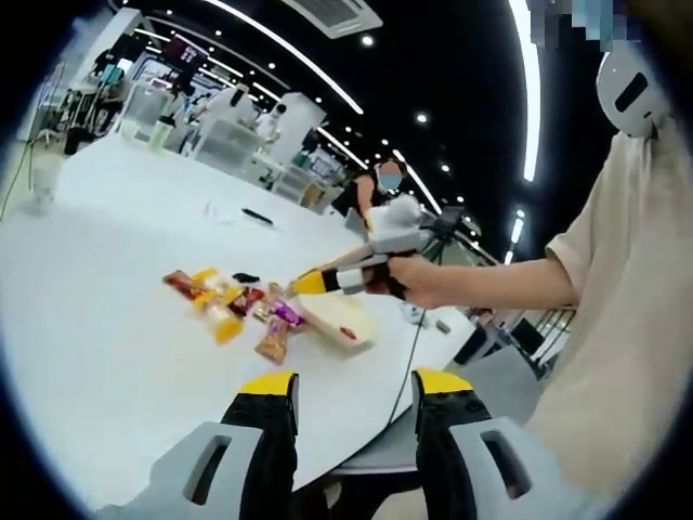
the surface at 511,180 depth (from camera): 3.018 m
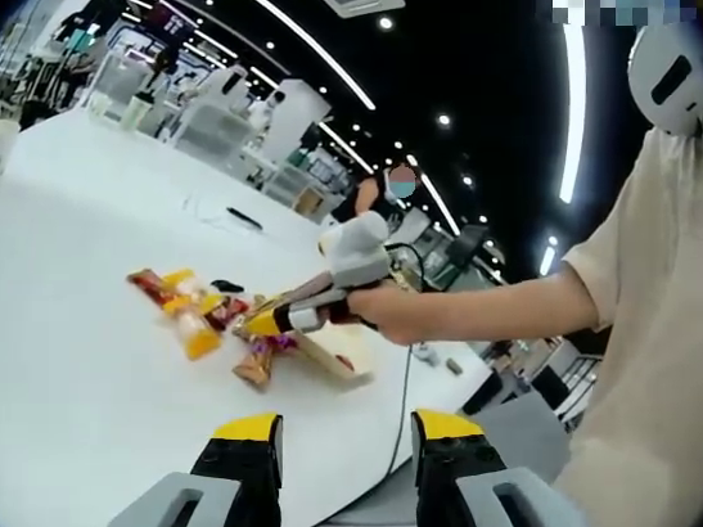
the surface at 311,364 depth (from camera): 0.384 m
